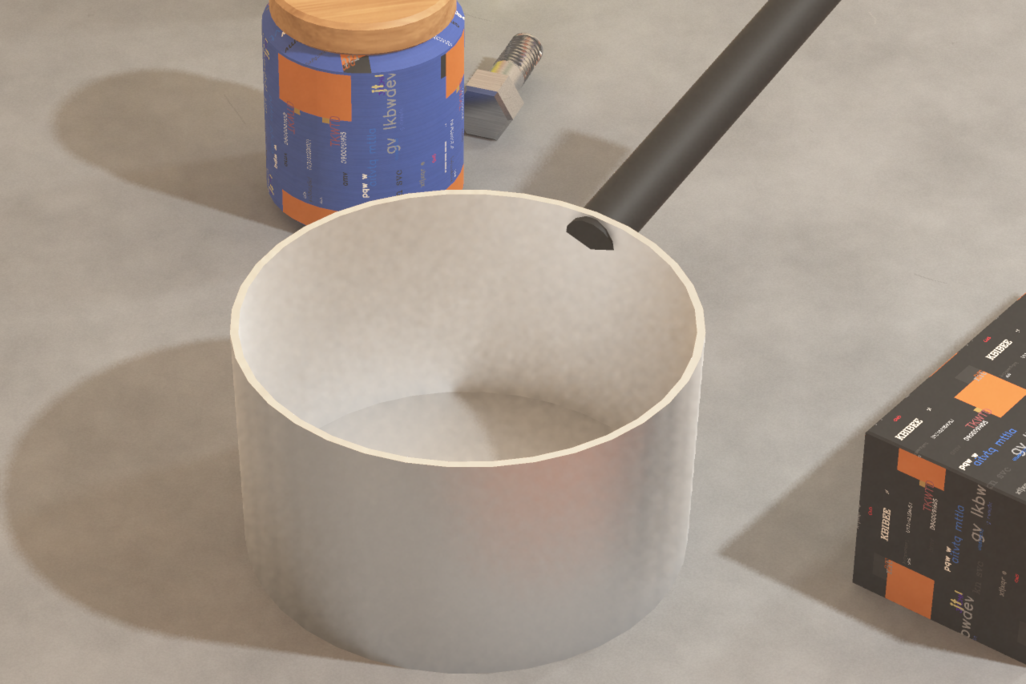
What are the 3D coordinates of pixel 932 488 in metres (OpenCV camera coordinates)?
(0.148, 0.052, 1.293)

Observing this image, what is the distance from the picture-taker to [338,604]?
1.297 metres

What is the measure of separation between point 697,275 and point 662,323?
0.146 meters

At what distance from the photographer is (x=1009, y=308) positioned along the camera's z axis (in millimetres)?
1362

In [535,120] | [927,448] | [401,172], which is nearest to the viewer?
[927,448]

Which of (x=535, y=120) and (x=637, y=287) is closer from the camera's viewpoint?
(x=637, y=287)

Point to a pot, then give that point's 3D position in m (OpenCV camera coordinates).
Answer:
(486, 379), at (-0.010, 0.014, 1.424)

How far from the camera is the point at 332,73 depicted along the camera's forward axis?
1466 millimetres

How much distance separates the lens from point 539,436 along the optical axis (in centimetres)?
140.5

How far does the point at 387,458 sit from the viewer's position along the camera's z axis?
4.083 feet

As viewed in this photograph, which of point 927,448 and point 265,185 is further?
point 265,185

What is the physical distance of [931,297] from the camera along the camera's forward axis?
4.887 feet

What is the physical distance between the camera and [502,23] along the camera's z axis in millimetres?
1660

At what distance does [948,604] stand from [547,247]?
205 millimetres

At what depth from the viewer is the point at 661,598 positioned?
133.3 cm

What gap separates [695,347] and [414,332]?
5.91 inches

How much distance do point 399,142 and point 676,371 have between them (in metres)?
0.194

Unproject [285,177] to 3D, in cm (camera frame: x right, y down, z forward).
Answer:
(-9.4, -6.8, 151.1)
